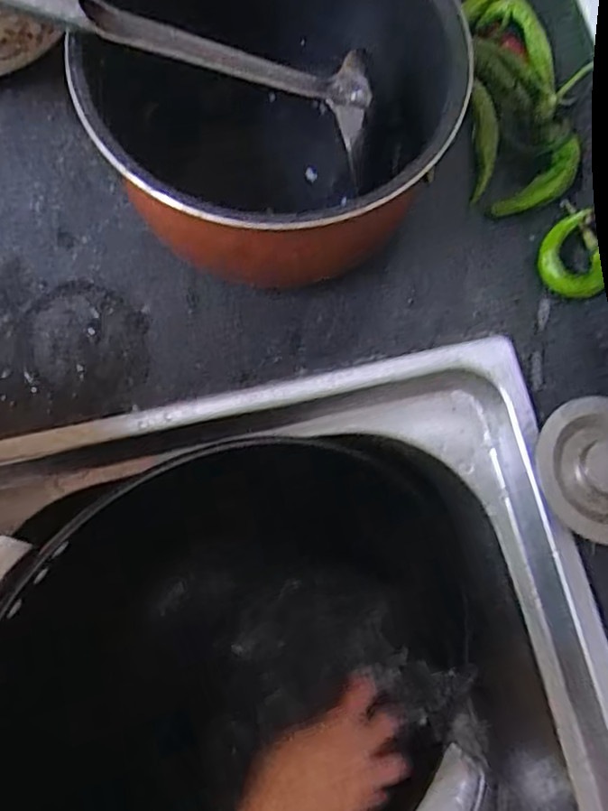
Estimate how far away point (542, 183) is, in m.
0.418
